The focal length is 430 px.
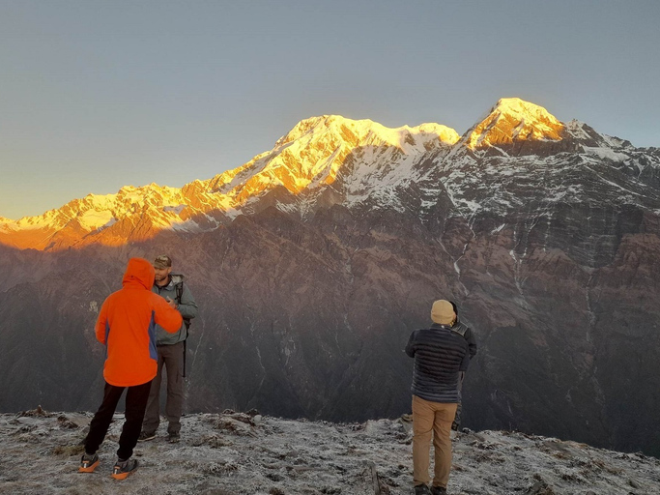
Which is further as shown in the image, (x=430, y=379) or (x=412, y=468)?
(x=412, y=468)

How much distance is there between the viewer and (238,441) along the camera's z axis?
1155 centimetres

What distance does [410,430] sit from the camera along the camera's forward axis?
1585 cm

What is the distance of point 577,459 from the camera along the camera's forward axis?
13.2 meters

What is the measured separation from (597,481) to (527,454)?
2254mm

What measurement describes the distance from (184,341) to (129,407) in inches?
128

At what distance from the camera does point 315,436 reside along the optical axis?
48.4 feet

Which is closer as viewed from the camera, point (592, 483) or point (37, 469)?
point (37, 469)

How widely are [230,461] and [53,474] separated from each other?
3.12 meters

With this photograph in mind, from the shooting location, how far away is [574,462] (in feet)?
42.1

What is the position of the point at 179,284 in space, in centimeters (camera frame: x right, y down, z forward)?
(-356, 90, 990)

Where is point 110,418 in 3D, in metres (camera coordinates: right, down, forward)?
(-3.69, 2.88, 7.01)

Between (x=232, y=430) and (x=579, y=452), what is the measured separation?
11883 millimetres

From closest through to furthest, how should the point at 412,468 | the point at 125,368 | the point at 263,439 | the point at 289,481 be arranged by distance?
the point at 125,368
the point at 289,481
the point at 412,468
the point at 263,439

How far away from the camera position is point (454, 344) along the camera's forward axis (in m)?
7.95

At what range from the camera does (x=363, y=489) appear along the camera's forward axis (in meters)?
8.07

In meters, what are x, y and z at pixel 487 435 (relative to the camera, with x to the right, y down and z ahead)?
(6.10, 7.34, 16.79)

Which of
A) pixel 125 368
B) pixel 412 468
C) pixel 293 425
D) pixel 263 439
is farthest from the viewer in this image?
pixel 293 425

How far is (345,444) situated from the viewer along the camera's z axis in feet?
44.1

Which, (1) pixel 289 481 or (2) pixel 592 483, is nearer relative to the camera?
(1) pixel 289 481

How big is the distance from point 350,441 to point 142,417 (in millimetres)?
8706

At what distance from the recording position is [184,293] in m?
9.86

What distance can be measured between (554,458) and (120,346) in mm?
12970
